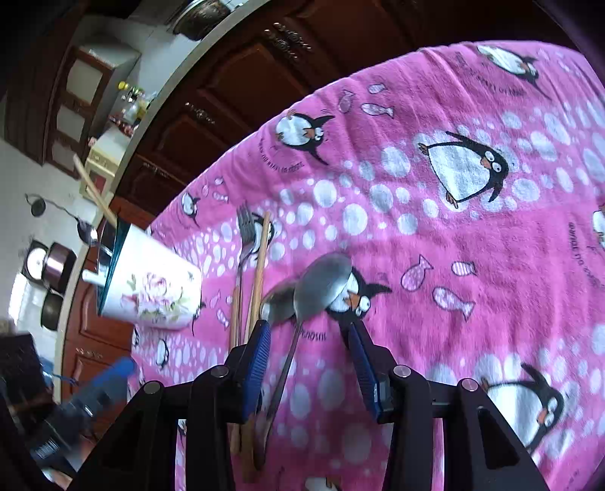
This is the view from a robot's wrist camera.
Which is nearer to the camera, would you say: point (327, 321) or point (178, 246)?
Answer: point (327, 321)
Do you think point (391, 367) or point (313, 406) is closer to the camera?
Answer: point (391, 367)
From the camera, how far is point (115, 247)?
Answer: about 176 mm
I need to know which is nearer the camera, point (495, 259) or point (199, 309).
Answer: point (495, 259)
